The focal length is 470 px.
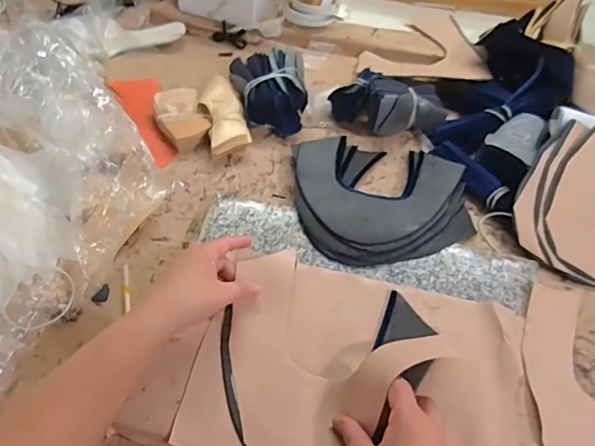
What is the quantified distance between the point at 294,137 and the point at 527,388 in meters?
0.435

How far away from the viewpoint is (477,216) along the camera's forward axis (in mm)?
627

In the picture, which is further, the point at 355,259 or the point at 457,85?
the point at 457,85

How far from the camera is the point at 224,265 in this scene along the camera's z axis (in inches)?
19.00

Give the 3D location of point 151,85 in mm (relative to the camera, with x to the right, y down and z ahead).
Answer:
(-242, -227, 758)

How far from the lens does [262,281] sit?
0.493 m

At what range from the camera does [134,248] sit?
1.810 feet

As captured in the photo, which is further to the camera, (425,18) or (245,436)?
(425,18)

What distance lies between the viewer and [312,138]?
27.61 inches

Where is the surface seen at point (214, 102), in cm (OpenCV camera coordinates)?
(-12.3, -17.7, 68.2)

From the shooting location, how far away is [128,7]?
0.856 metres

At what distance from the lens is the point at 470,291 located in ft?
1.751

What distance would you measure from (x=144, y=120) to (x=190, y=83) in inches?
4.79

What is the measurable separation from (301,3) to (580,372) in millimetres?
704

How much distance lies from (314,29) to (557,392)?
2.206 feet

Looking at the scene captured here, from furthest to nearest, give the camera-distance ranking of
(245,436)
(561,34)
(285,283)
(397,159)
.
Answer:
(561,34)
(397,159)
(285,283)
(245,436)

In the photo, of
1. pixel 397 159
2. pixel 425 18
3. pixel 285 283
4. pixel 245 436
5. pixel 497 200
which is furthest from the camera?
pixel 425 18

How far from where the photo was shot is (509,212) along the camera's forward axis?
0.606 metres

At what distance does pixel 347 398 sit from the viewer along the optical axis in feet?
1.419

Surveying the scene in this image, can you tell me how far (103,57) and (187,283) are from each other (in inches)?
19.66

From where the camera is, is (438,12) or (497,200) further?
(438,12)

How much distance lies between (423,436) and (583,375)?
0.244 metres

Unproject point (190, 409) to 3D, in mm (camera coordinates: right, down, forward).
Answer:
(-100, 172, 420)
